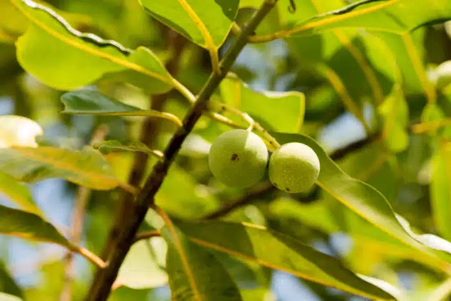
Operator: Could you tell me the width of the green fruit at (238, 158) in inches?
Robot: 1.3
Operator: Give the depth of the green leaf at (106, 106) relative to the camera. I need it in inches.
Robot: 18.8
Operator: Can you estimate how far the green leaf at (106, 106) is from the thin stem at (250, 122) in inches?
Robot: 3.5
